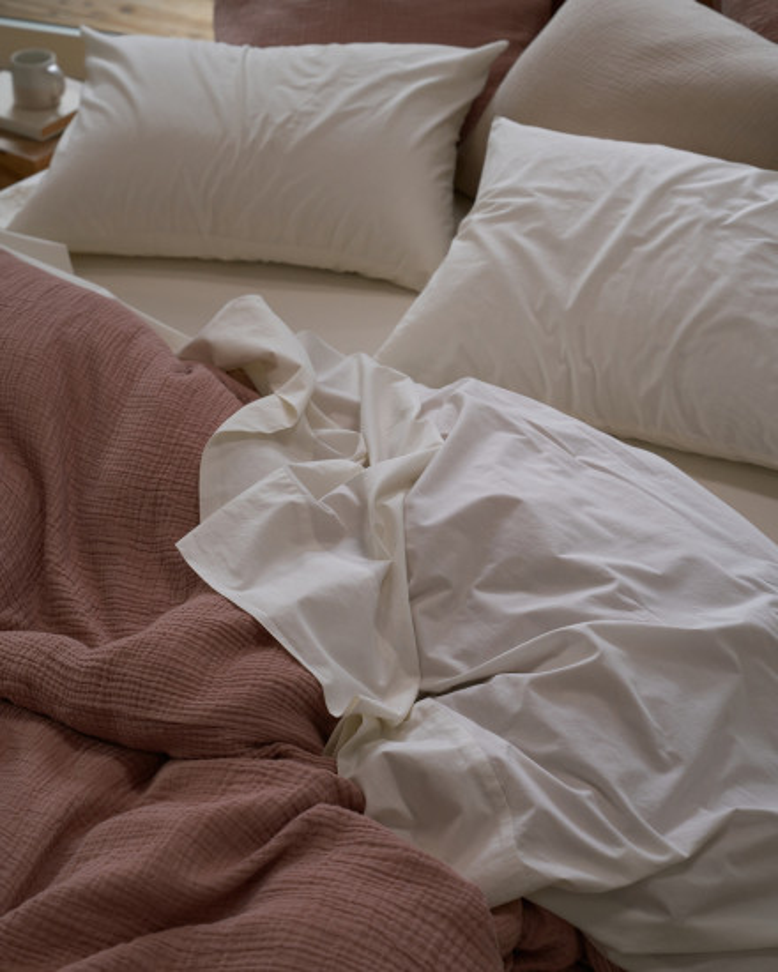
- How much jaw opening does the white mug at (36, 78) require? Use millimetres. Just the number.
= 78
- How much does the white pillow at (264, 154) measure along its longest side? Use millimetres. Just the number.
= 555
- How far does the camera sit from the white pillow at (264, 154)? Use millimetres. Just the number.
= 2420
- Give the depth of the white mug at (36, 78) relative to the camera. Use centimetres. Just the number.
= 287.7
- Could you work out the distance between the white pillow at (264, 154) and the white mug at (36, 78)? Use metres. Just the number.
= 0.643
